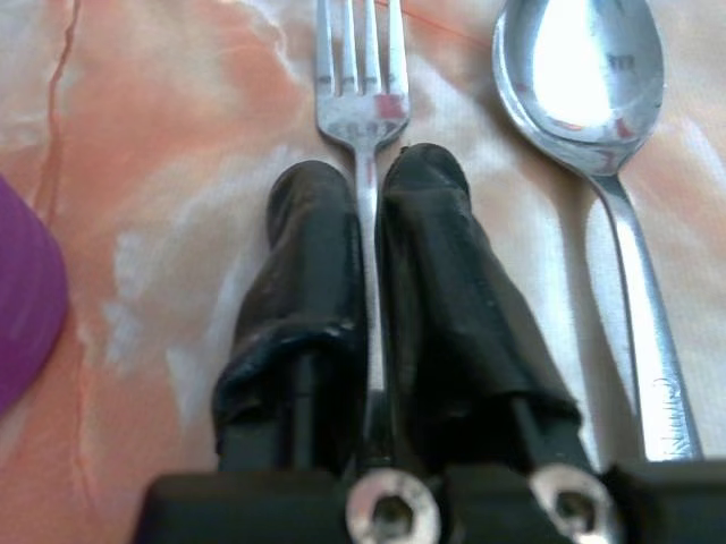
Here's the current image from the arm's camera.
**Farther one, the point at 482,458 or the point at 126,116?**
the point at 126,116

**Calculate the distance from the point at 698,33 to the point at 549,138. (in centimeters) Roughly is fine.**
~6 centimeters

**From where this photo was taken, how far away is the point at 142,382? (in centimeters) Roughly is fine.**
~9 centimeters

**The point at 412,83 is how far from the camera? (in centimeters) Roughly is fine.**
~12 centimeters

